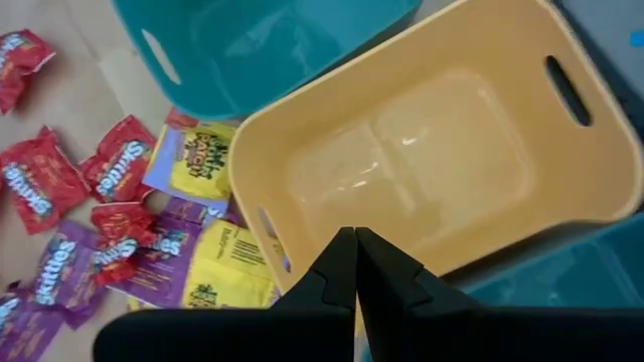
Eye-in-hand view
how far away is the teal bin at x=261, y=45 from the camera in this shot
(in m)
Approximately 0.28 m.
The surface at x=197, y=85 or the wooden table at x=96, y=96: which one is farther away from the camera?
The wooden table at x=96, y=96.
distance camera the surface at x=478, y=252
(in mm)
Approximately 203 mm.
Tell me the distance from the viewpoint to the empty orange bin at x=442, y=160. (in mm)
Approximately 252 mm.
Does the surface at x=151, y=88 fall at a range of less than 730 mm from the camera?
Yes.
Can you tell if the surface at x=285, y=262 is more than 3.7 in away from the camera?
Yes.
